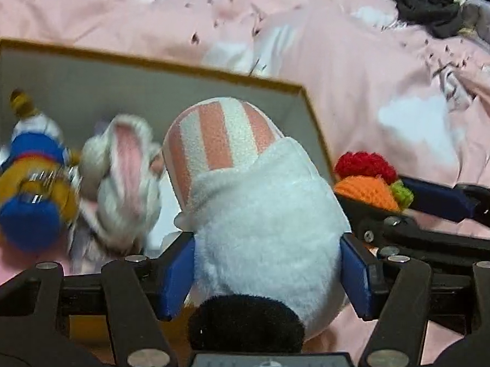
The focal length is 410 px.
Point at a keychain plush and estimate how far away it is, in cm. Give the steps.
Pixel: (266, 222)
Endpoints: (194, 234), (343, 213)
Size in pixels = √((343 − 194)² + (234 − 213)²) = 150 px
Real size ≈ 5.5 cm
Depth = focal length × real size ÷ size in pixels = 410 × 5.5 ÷ 150 = 15.0 cm
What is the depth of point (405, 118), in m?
0.425
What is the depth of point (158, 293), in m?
0.099
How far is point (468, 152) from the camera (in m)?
0.417
